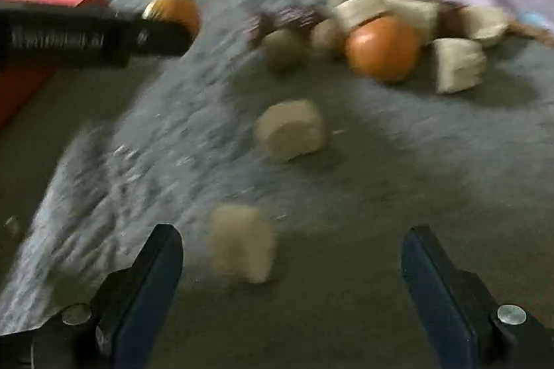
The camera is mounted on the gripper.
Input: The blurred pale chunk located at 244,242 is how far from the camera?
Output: Roughly 15.1 centimetres.
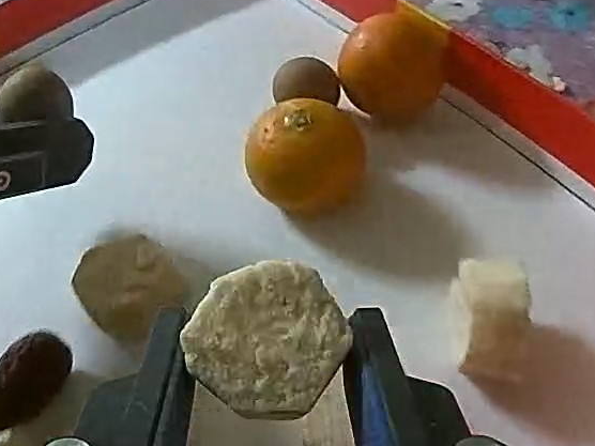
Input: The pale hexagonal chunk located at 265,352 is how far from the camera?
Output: Roughly 10.2 centimetres.
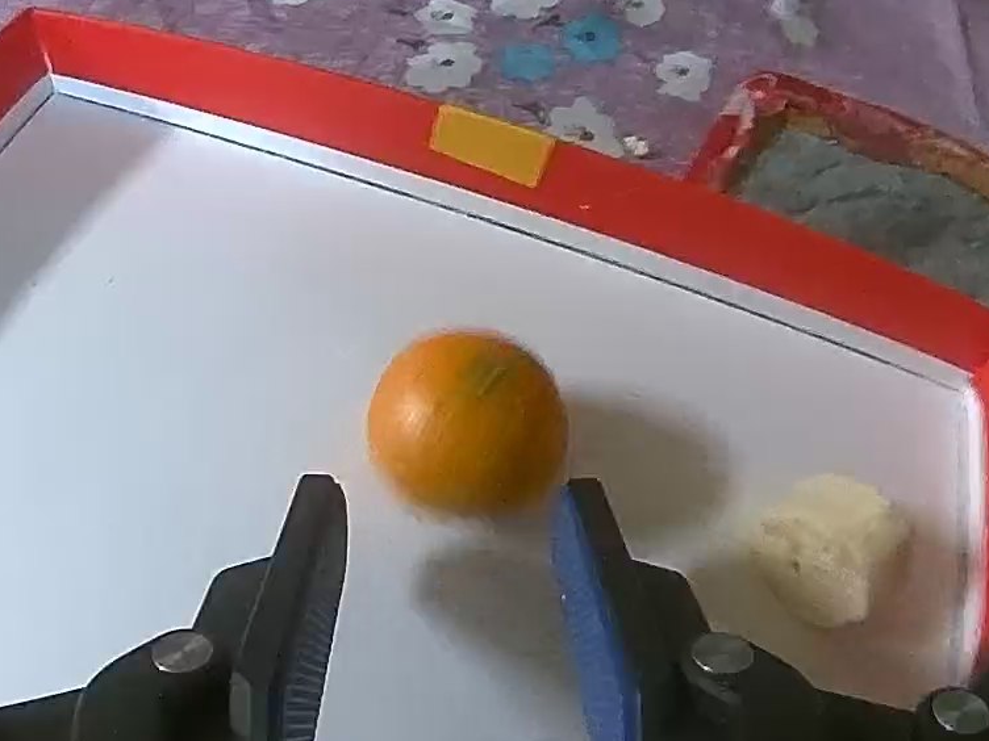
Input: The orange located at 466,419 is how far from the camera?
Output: Roughly 12.5 centimetres.
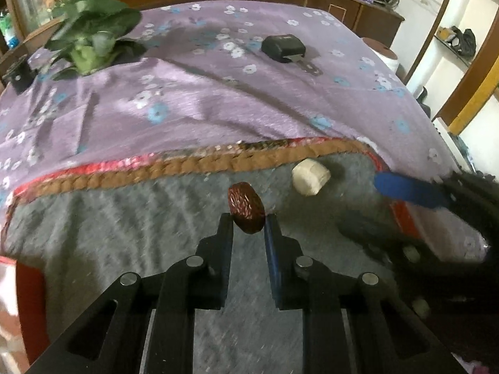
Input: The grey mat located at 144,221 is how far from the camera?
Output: Roughly 14.0 centimetres.
